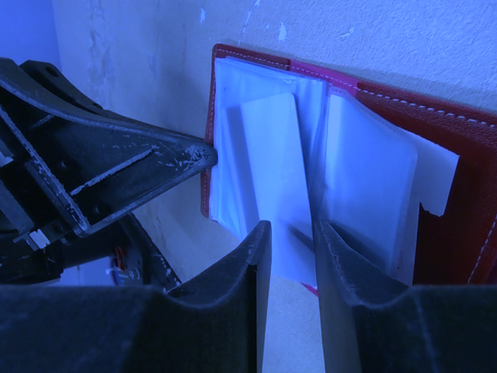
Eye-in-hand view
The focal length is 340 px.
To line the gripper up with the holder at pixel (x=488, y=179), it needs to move 0.06 m to the right.
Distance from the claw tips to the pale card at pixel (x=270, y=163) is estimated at 0.03 m.
